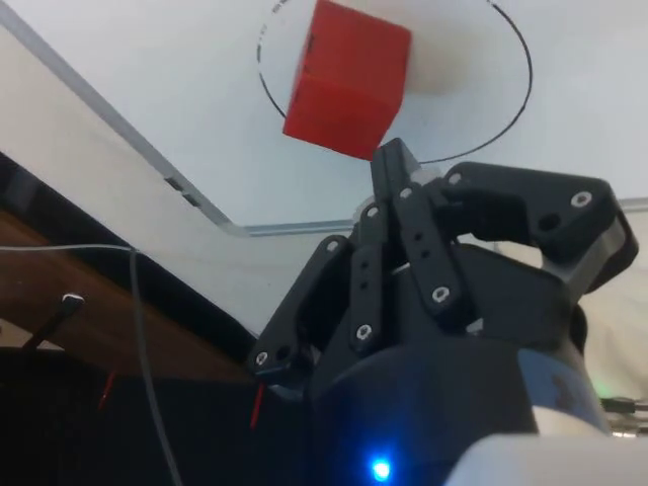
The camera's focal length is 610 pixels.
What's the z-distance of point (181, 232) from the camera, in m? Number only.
0.599
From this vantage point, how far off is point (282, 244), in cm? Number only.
57.2
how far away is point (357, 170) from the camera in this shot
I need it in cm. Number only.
43.3
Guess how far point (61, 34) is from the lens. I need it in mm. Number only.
370
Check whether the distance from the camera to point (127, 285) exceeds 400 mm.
Yes.
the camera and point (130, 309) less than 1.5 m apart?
Yes.
